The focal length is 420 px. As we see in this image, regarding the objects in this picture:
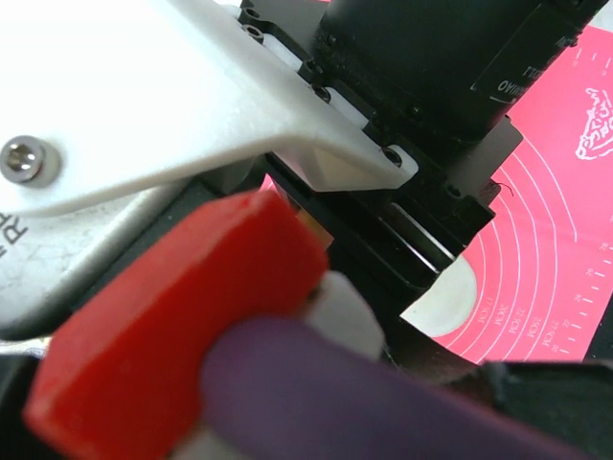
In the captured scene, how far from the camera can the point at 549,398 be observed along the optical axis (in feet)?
0.100

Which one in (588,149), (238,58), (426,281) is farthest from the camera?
(588,149)

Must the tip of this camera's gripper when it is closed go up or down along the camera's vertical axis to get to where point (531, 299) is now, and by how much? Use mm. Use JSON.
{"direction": "down", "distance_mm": 29}

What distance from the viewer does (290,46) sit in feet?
0.334

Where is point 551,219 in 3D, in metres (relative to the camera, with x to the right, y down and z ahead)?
(0.166, -0.007, 0.272)

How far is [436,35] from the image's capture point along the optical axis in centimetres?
9.0

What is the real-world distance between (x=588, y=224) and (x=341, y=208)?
10.03 inches

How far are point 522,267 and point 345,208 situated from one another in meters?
0.235

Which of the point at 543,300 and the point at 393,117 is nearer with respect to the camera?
the point at 393,117

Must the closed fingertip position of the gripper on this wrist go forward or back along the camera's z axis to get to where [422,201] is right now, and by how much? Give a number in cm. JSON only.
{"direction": "back", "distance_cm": 6.1}

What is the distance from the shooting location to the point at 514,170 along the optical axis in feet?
0.896

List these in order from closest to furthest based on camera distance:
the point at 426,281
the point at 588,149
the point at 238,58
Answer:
the point at 238,58 < the point at 426,281 < the point at 588,149

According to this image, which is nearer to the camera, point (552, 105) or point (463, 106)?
point (463, 106)

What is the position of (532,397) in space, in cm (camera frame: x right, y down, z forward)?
(1.7, 1.3, 3.0)

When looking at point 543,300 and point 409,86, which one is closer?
point 409,86

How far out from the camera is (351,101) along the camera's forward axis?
0.322ft

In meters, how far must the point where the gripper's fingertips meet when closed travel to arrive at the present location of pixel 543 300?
0.209

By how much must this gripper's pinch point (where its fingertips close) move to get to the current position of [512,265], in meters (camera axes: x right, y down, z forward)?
(0.142, 0.006, 0.129)

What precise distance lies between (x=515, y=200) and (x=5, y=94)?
0.287 meters

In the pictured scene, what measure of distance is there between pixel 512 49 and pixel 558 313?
0.815ft

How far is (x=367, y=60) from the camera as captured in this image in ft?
0.328

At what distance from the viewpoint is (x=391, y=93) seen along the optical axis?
9.9 centimetres

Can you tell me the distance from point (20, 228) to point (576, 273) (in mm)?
313

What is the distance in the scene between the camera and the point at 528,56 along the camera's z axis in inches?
3.59

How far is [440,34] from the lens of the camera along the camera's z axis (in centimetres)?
8.9

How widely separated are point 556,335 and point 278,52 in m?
0.279

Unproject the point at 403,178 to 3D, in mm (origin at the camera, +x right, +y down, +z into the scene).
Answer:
(21, -11, 87)
